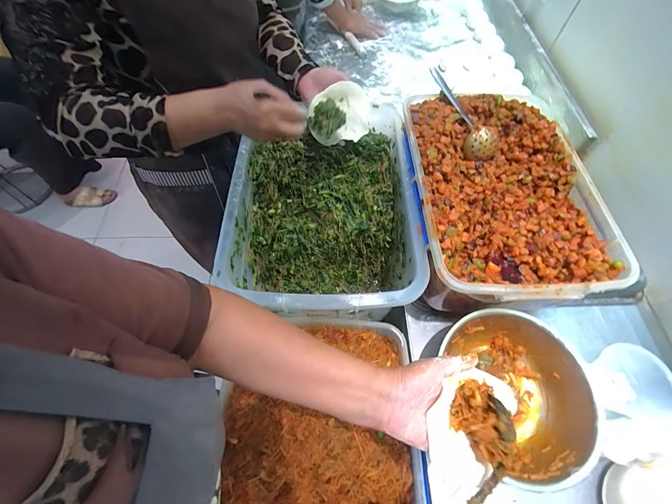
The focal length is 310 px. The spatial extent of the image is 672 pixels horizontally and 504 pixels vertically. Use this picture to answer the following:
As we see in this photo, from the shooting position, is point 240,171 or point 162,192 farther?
point 162,192

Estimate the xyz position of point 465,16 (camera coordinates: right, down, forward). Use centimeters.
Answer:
(45.7, -82.7, 109.3)

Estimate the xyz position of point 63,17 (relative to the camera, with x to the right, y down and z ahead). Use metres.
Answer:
(-0.351, -0.302, 0.400)

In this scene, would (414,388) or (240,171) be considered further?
(240,171)

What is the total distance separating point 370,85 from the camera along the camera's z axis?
37.92 inches

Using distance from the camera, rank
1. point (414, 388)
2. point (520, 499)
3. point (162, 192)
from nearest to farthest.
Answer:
1. point (414, 388)
2. point (520, 499)
3. point (162, 192)

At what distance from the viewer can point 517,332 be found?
1.738 ft

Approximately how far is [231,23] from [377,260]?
56.1 centimetres

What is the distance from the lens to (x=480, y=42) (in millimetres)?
1029

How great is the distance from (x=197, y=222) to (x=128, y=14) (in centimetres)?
43.3

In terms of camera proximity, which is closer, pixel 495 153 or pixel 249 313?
pixel 249 313

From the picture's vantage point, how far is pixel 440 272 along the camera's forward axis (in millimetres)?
435

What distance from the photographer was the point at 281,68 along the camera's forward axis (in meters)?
0.67

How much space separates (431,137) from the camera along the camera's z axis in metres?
0.55

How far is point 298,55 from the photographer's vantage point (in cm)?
66.0

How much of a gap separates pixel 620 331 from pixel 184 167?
3.002ft

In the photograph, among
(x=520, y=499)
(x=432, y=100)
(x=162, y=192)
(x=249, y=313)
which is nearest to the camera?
(x=249, y=313)

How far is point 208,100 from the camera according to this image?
1.429ft

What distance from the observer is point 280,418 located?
460mm

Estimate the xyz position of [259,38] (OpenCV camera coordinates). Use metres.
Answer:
(-0.162, -0.453, 0.658)

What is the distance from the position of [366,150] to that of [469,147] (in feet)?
0.72

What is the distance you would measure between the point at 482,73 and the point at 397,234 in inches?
28.32

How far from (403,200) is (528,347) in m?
0.33
